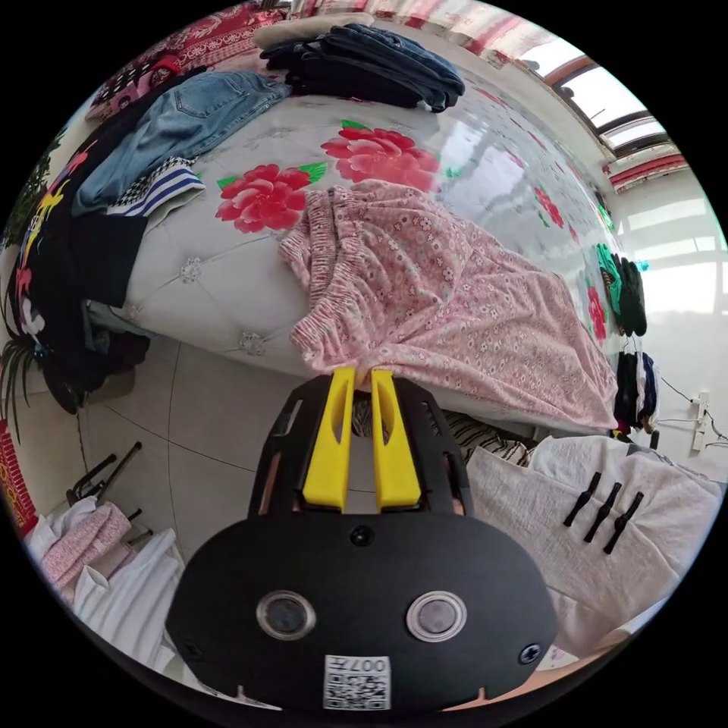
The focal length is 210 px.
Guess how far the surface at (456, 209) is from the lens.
27.9cm
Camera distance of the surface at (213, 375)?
94.4cm
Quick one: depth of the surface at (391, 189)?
19.2cm
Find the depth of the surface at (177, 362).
87.1cm
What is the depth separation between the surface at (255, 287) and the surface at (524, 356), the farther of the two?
8.5cm
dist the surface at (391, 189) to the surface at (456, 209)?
16.4cm
